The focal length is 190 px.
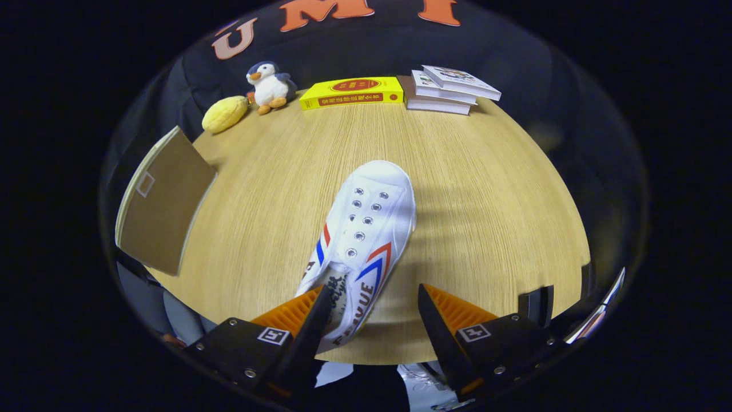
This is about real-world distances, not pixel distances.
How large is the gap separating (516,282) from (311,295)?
233mm

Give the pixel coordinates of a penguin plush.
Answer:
(269, 86)

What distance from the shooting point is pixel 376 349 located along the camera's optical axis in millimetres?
145

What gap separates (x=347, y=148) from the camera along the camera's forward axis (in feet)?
1.00

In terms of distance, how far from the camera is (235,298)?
0.17m

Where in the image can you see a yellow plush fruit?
(224, 113)

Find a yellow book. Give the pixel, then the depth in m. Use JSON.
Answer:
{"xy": [351, 92], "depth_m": 0.372}

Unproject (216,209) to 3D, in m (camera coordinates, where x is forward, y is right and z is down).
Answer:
(0.257, -0.285, -0.009)

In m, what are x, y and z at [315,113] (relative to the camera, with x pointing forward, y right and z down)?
(0.392, -0.141, -0.286)

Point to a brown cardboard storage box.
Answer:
(163,200)

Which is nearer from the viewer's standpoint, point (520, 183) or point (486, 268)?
point (486, 268)

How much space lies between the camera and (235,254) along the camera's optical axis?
0.686 feet

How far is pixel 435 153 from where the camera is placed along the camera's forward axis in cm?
28.9

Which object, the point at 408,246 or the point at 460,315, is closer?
the point at 460,315

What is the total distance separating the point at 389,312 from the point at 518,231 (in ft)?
0.69

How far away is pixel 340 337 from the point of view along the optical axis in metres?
0.12

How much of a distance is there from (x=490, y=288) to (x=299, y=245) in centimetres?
23.6

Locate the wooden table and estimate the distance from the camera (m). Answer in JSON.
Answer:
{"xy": [492, 194], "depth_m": 0.240}

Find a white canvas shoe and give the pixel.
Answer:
(369,223)

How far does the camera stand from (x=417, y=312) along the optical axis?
16.7 centimetres

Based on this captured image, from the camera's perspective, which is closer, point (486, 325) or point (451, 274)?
point (486, 325)

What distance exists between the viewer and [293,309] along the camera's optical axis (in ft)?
0.34

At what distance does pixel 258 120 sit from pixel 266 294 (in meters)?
0.54
